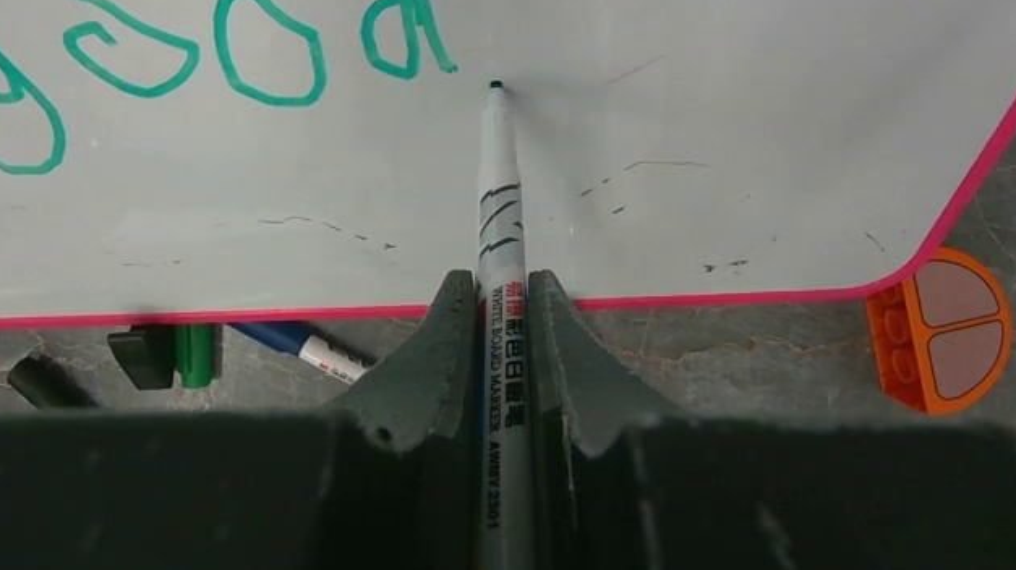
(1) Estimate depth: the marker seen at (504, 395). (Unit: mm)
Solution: About 105 mm.
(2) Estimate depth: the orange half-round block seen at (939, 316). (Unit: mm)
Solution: About 255 mm.
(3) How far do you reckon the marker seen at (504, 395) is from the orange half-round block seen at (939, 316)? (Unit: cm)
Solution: About 21.7 cm, straight-line.
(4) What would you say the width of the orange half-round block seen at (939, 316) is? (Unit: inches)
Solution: Close to 2.2 in.
